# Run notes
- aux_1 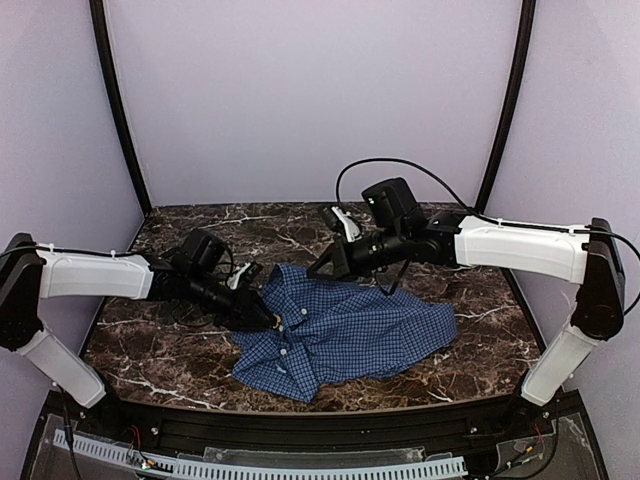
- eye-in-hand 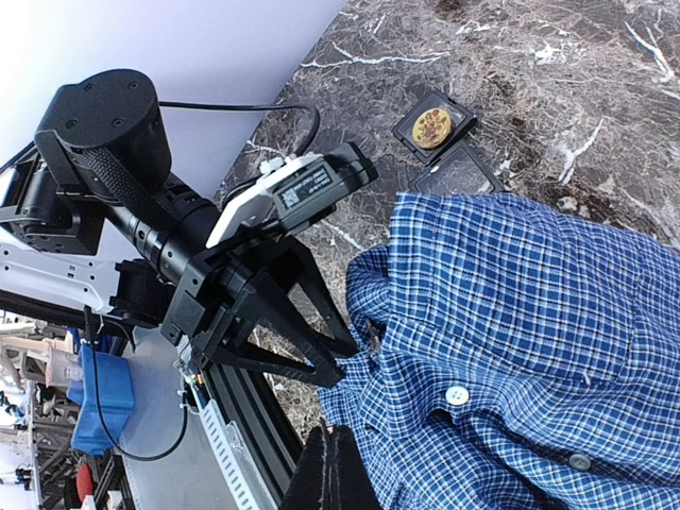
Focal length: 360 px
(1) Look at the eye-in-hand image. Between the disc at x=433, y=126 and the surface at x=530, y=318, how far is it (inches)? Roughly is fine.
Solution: 10
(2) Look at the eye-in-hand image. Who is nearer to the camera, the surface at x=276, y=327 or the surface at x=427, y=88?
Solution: surface at x=276, y=327
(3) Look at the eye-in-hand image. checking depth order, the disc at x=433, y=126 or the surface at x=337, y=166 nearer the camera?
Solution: surface at x=337, y=166
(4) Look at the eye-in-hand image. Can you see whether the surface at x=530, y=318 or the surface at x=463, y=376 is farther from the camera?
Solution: surface at x=463, y=376
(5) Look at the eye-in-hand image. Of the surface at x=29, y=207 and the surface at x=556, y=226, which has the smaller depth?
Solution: surface at x=556, y=226
